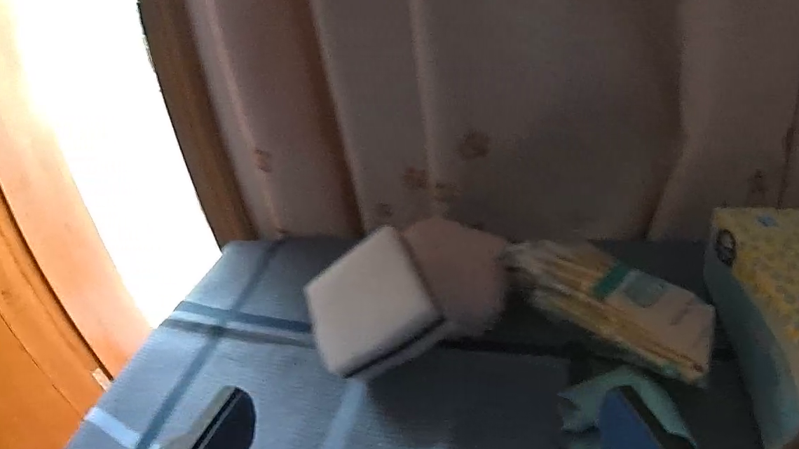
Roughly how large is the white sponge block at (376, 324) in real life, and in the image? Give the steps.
Real size ≈ 5.7 cm
Edges: (341, 257), (396, 363)
Apparent size = √((396 − 341)² + (363 − 257)²) = 119 px
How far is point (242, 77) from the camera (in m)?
0.23
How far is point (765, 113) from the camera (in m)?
0.18
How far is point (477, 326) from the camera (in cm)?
20.7
